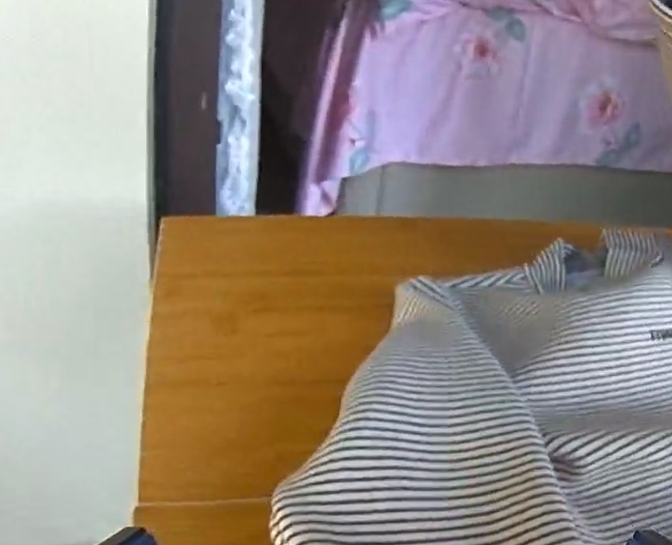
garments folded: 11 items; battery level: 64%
what depth is the wooden table near [232, 342] at
=> 40.4 centimeters.
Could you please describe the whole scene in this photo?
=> A striped garment with a collar lies on a brown wooden surface, with a pale, plain area to the left. Behind it is pink fabric printed with flowers and leaves, above a grey surface. Small dark tips show at the two bottom corners of the view.
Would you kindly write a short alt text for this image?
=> A striped shirt lies on a wooden tabletop near pink floral bedding.
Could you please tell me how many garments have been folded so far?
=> So far, 11 items have been folded.
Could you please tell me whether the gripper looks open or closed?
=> It looks open.
